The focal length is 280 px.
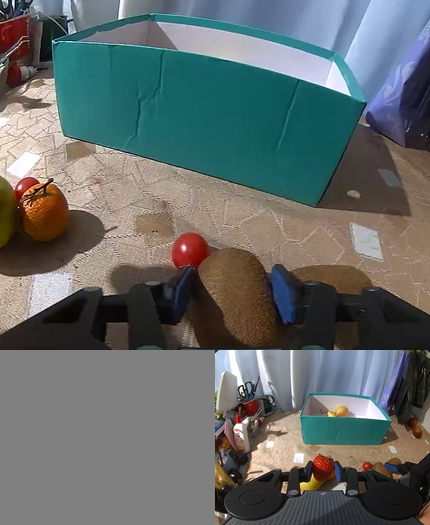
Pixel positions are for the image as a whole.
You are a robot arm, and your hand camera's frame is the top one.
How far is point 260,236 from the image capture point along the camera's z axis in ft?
0.696

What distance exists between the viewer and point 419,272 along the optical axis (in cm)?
19.8

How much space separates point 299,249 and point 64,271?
0.580 ft

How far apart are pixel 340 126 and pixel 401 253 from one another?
0.139 m

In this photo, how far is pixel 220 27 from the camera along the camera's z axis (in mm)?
363

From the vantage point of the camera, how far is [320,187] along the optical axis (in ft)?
0.760

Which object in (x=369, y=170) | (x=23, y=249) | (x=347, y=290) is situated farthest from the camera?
(x=369, y=170)

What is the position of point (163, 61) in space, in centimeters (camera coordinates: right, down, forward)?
(-4.0, -8.9, 20.2)

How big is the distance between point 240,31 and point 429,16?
0.425m

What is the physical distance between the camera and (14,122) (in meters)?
0.300

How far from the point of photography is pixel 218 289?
117 millimetres

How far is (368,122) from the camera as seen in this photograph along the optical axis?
41.7 centimetres

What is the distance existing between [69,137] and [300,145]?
24.1 centimetres

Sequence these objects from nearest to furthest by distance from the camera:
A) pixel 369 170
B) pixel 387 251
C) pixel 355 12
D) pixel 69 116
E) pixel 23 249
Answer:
pixel 23 249 < pixel 387 251 < pixel 69 116 < pixel 369 170 < pixel 355 12

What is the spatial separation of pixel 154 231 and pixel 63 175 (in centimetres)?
11.1

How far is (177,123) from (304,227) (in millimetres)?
139

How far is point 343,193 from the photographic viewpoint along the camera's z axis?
27.1cm

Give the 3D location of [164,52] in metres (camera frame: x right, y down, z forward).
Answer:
(-0.039, -0.094, 0.198)

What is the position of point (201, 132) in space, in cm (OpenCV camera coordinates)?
(-1.1, -3.6, 23.3)

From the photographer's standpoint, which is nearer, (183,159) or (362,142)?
(183,159)

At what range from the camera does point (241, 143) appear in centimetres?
22.8

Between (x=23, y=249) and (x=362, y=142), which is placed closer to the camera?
(x=23, y=249)
